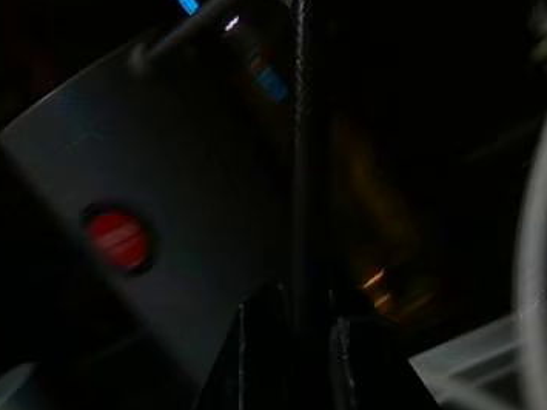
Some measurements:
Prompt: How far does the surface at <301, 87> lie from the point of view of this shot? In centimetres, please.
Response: 10.2cm

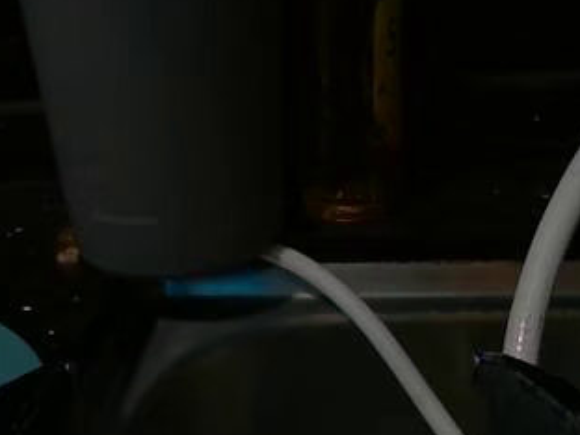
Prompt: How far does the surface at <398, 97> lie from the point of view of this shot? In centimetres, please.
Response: 39.2cm

